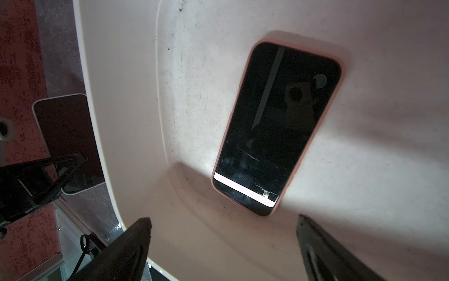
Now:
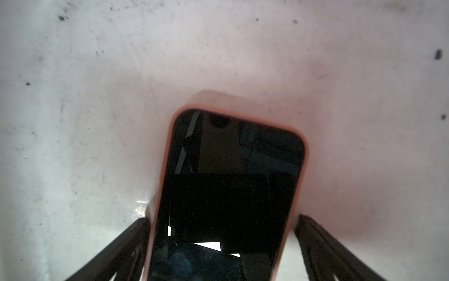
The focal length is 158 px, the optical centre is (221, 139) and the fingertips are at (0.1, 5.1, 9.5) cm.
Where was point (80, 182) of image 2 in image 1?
[190, 98]
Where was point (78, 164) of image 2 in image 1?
[189, 88]
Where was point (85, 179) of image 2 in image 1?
[192, 97]
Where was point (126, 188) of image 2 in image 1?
[211, 100]
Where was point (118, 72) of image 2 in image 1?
[205, 32]
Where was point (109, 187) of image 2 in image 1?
[203, 100]
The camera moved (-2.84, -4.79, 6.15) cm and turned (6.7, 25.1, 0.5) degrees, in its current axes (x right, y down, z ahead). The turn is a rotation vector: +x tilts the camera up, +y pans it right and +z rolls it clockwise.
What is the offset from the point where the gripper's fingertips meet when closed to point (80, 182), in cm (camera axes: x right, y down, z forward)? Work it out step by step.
Same point in image 1: (190, 98)
Lens distortion: small, but non-square pixels can throw off triangulation
Depth ≈ 9.5 cm
Right of the camera ≈ -8.5 cm
Down from the camera ≈ 2.4 cm
Offset = (right, down, depth) − fingertips = (-8.5, 2.4, 9.5) − (0.1, 5.1, 9.5) = (-8.6, -2.7, 0.0) cm
Would closing now pinch that exact spot? no
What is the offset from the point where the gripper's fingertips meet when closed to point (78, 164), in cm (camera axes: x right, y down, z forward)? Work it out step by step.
Same point in image 1: (189, 88)
Lens distortion: small, but non-square pixels can throw off triangulation
Depth ≈ 9.3 cm
Right of the camera = (x − centre x) × depth ÷ focal length = (78 − 221) × 9.3 ÷ 158 = -8.4 cm
Down from the camera = (y − centre y) × depth ÷ focal length = (164 − 139) × 9.3 ÷ 158 = 1.5 cm
Offset = (right, down, depth) − fingertips = (-8.4, 1.5, 9.3) − (0.1, 5.1, 9.5) = (-8.5, -3.6, -0.2) cm
Would closing now pinch that exact spot? no
